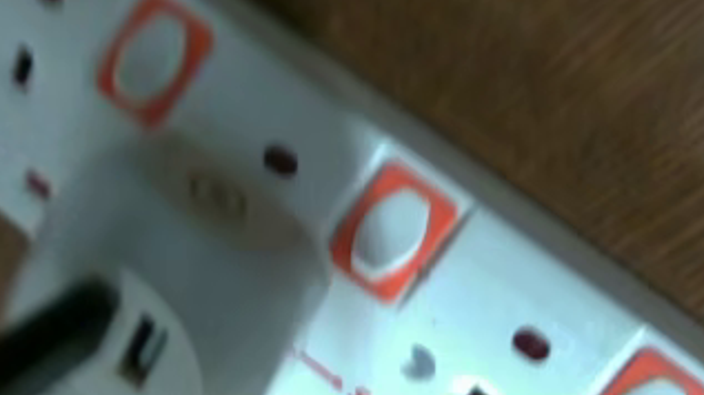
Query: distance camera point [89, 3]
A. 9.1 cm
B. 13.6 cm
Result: B
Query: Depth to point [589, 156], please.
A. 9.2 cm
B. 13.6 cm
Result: B
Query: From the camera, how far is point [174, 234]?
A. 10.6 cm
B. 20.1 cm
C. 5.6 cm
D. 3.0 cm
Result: A
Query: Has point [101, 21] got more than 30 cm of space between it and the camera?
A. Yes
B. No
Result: B
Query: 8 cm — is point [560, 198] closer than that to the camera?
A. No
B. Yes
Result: A
